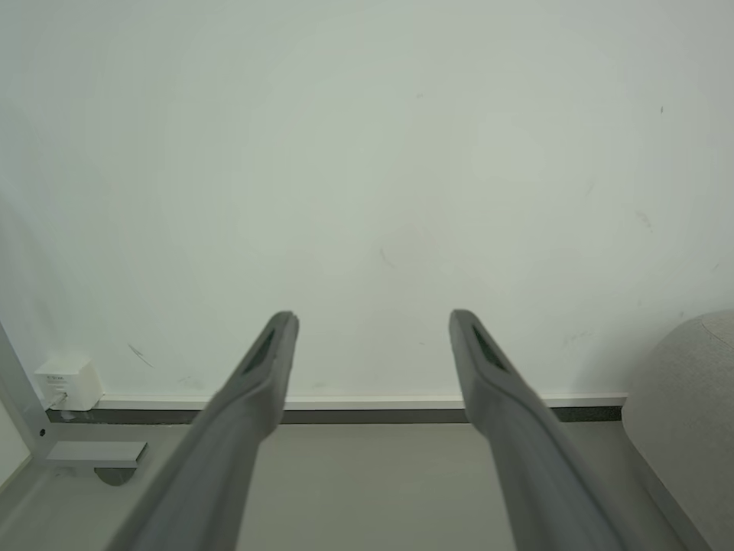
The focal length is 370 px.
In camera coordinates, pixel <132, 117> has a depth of 550 millimetres.
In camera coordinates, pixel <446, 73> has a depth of 532 millimetres.
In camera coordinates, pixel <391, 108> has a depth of 548 millimetres.
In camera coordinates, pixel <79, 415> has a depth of 725 millimetres.
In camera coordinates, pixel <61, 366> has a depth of 688 millimetres.
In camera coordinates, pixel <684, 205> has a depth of 601 millimetres.
